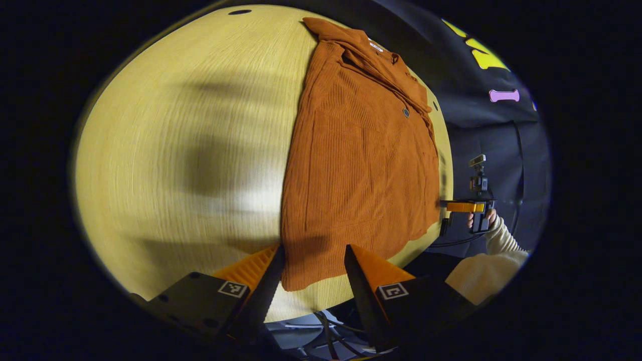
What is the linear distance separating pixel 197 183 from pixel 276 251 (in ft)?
0.32

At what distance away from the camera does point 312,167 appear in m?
0.16

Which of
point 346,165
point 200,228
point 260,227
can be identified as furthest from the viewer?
point 346,165

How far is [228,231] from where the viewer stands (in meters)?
0.12

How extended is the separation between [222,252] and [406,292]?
15.0 centimetres

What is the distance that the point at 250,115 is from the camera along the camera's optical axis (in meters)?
0.13

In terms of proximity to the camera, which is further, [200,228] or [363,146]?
[363,146]

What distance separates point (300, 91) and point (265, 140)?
3.22 inches

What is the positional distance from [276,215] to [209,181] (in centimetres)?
7.3

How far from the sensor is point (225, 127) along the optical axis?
0.12m

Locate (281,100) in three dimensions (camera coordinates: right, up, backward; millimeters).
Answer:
(-41, 103, -148)

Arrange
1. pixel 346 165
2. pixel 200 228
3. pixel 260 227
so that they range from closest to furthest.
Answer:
1. pixel 200 228
2. pixel 260 227
3. pixel 346 165

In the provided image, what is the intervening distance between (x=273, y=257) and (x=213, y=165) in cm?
10.2

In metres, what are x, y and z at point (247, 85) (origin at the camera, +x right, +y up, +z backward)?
(-0.077, 0.119, -0.127)

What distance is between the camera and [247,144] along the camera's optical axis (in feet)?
0.44

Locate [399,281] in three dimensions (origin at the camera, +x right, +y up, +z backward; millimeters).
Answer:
(51, -69, -74)

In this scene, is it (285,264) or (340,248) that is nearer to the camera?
(285,264)

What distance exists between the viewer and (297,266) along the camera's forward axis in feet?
0.50

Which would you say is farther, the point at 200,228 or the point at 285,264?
the point at 285,264

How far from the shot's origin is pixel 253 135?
136 millimetres

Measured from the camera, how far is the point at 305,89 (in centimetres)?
15.1

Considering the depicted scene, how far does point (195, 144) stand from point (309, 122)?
0.12 metres

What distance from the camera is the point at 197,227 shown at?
0.11 m
